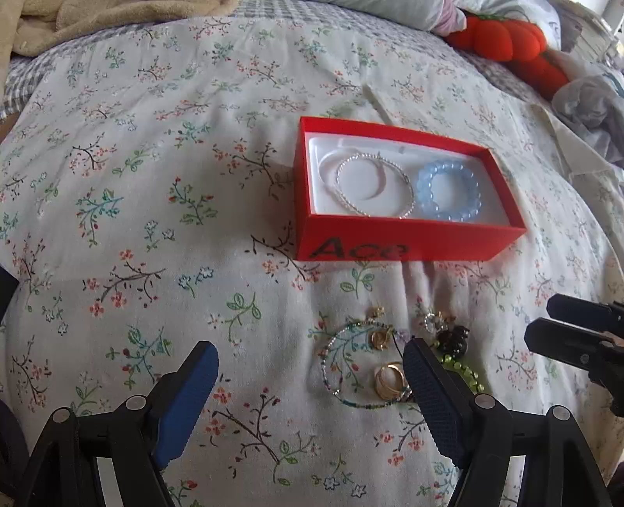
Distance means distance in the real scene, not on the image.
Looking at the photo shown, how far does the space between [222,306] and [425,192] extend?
16.8cm

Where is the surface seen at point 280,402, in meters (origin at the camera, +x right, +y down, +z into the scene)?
(-0.019, 0.083, 0.157)

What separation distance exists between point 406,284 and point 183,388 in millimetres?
178

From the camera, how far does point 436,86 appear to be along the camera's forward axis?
1.231 ft

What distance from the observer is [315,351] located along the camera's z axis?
176mm

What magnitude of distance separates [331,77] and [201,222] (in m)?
0.290

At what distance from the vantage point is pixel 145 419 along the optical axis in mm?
61

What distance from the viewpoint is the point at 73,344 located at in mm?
135

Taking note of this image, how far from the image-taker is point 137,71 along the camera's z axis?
0.972ft

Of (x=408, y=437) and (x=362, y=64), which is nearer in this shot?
(x=408, y=437)

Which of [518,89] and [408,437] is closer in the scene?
[408,437]

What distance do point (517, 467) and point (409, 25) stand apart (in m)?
0.868

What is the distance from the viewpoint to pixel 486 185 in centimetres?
21.7

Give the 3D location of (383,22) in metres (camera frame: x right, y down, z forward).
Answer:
(0.169, -0.577, 0.496)

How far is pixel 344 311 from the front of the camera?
0.635 feet

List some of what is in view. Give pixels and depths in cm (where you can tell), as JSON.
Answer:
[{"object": "thin beaded bracelet", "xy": [332, 367]}, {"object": "blue bead bracelet", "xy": [448, 191]}, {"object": "red box", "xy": [390, 242], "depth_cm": 18.9}, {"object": "green bead bracelet", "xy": [463, 369]}, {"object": "silver bracelet", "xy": [374, 191]}]

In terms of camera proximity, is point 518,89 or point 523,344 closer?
point 523,344

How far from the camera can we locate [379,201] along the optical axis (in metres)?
0.198
